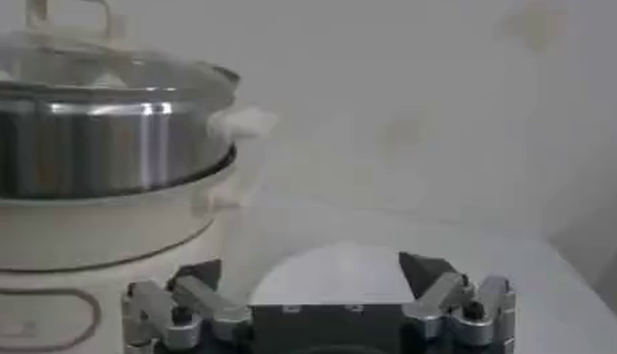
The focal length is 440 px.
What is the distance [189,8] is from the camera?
0.680m

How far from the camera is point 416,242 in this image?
2.070ft

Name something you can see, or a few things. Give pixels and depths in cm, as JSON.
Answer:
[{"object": "covered steamer", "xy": [34, 148], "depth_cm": 25.6}]

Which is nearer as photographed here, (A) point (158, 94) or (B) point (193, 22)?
(A) point (158, 94)

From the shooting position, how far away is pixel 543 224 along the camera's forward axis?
2.309ft

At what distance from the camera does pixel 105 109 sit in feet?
0.886

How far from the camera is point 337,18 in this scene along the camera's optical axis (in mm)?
653

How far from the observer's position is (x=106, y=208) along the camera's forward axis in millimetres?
290

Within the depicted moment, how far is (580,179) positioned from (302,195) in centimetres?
42.9

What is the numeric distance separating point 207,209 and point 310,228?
0.937 ft

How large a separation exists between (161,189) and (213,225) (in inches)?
3.54

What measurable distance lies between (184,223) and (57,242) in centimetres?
9.3

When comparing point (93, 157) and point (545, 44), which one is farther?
point (545, 44)

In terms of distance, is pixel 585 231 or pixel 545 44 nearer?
pixel 545 44

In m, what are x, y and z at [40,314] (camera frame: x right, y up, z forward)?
(-0.186, -0.095, 0.298)

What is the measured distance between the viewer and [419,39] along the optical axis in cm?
64.7

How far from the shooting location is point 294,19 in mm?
663

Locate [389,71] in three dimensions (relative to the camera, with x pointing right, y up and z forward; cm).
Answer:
(12.3, 16.1, 66.7)
